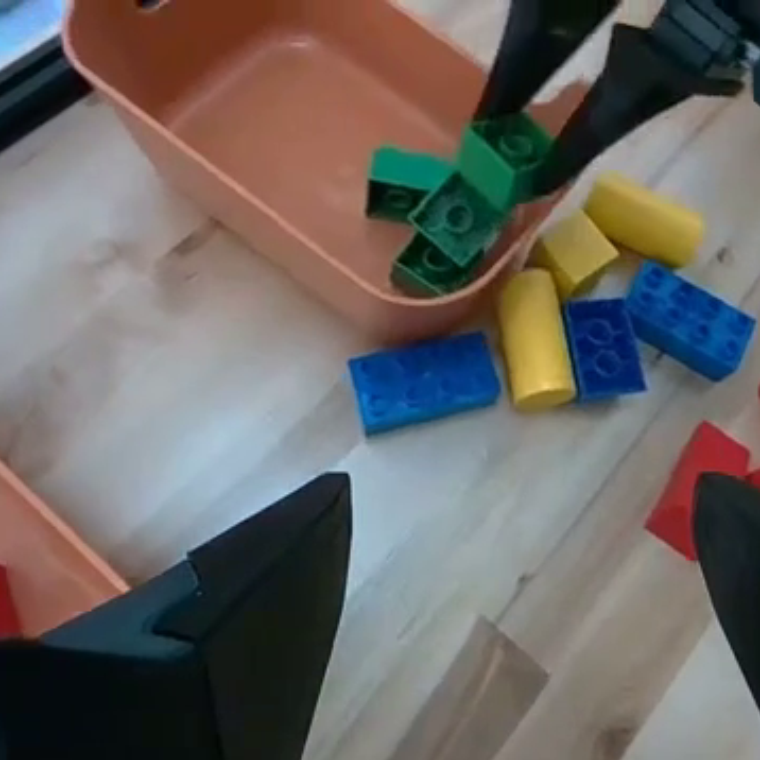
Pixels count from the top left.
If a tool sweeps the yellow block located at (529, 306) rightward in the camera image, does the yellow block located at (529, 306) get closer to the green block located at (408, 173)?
No
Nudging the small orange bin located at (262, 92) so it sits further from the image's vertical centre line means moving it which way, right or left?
Left
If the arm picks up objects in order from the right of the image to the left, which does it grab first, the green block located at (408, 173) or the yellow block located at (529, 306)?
The yellow block
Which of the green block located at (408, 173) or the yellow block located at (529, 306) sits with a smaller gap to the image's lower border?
The yellow block
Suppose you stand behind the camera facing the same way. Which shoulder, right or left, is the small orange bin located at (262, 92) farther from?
Right
